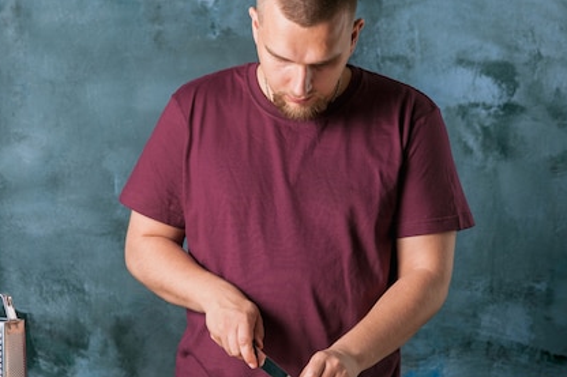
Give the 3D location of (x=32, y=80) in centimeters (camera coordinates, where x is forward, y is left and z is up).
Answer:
(401, 89, 38)

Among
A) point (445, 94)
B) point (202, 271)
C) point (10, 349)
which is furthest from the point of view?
point (445, 94)

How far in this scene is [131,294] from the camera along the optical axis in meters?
4.02

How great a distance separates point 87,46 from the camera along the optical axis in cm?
401

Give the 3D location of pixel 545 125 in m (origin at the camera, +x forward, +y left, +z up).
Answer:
(3.96, -0.92, 0.22)

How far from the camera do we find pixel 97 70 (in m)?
4.00

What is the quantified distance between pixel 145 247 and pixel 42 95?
1586mm

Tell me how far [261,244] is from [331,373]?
45 cm

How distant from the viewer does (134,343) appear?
404cm

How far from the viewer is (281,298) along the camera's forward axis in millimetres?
2483

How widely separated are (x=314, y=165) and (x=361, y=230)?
180 mm

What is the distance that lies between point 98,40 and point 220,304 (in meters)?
1.91

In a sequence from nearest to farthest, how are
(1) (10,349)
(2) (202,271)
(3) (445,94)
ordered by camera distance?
(1) (10,349), (2) (202,271), (3) (445,94)

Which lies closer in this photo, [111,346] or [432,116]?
[432,116]

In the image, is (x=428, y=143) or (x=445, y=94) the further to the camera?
(x=445, y=94)

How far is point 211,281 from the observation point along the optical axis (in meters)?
2.42

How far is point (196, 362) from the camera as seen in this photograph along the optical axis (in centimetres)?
256

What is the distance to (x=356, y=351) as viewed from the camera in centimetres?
230

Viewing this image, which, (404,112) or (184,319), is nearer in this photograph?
(404,112)

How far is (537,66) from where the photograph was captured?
3951mm

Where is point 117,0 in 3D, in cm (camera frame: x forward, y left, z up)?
(400, 58, 66)

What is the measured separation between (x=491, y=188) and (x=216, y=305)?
1868 millimetres

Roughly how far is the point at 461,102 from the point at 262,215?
5.42ft
